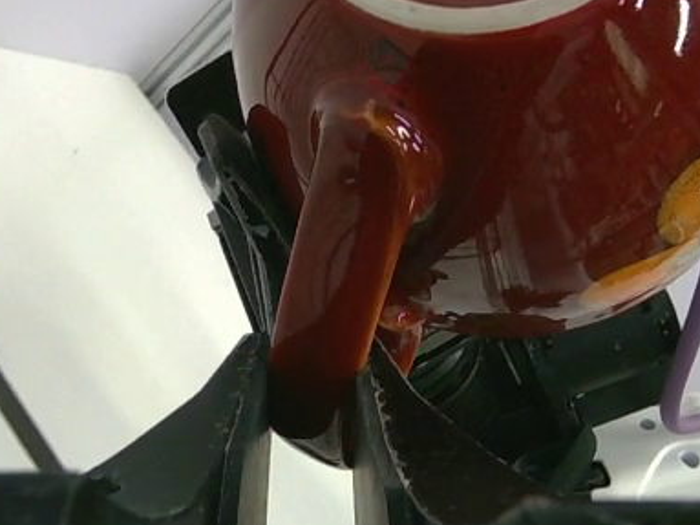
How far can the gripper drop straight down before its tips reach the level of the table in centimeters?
24.3 centimeters
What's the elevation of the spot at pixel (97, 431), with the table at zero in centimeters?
0.0 centimeters
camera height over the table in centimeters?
30.5 centimeters
